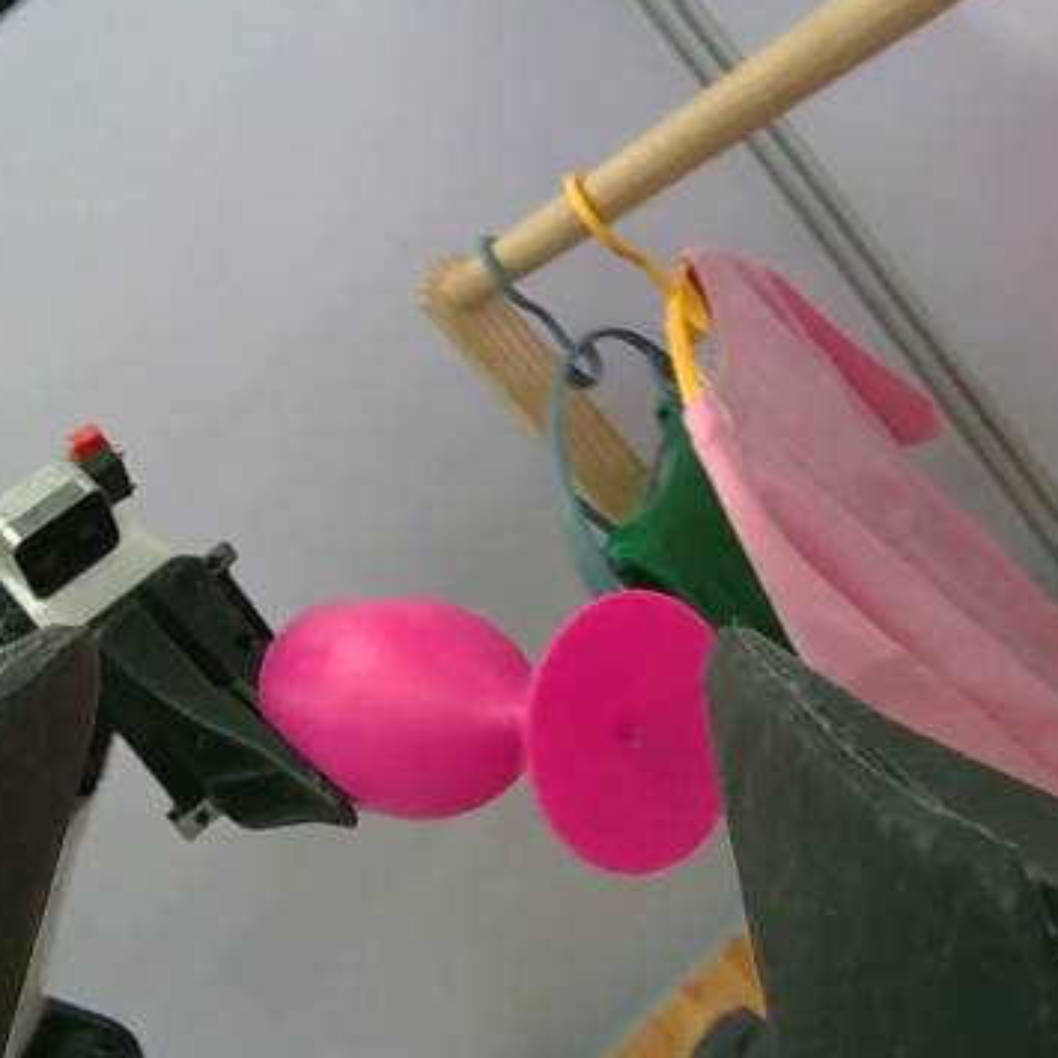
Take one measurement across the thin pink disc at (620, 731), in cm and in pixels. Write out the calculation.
Real span ≈ 7.2 cm
Endpoints: (616, 594), (626, 874)
Span in pixels = √((626 − 616)² + (874 − 594)²) = 280 px
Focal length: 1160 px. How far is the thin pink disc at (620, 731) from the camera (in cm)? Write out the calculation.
Depth = focal length × real span ÷ span in pixels = 1160 × 7.2 ÷ 280 = 29.8 cm
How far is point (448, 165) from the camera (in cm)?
94.0
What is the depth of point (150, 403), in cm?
91.1
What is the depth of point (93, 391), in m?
0.902
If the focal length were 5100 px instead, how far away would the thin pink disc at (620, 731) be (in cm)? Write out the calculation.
Depth = focal length × real span ÷ span in pixels = 5100 × 7.2 ÷ 280 = 131.1 cm
